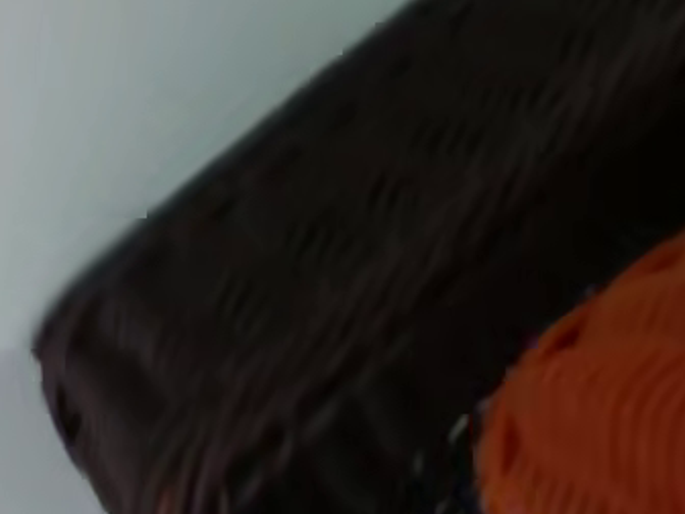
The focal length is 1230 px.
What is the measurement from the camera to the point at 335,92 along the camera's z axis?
0.986ft

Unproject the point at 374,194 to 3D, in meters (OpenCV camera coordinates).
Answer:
(0.007, -0.013, 0.256)

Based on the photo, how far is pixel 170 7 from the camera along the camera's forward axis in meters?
0.283

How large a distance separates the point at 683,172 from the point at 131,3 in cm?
21.5

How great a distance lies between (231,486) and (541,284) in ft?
0.667

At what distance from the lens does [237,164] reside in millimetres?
297

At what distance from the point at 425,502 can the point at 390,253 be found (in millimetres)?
190

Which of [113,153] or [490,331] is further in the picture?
[490,331]

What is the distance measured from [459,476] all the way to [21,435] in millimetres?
155

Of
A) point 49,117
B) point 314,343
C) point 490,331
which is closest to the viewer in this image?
point 314,343

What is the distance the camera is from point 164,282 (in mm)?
271

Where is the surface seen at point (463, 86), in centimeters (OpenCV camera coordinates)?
(2.7, -3.8, 27.3)

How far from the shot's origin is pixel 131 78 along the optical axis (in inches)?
11.19

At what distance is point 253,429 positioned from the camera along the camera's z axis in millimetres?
214

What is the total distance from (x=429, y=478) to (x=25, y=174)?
179 mm

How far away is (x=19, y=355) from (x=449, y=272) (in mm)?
120

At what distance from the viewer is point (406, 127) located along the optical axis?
0.891ft

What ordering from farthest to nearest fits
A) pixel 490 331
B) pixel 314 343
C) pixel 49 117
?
pixel 490 331 > pixel 49 117 > pixel 314 343

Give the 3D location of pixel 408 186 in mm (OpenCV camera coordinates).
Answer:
(13, -14, 251)

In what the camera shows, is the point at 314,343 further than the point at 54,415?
No

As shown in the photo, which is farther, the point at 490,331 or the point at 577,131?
the point at 490,331

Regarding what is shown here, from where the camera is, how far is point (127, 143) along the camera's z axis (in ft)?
0.954

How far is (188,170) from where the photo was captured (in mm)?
303
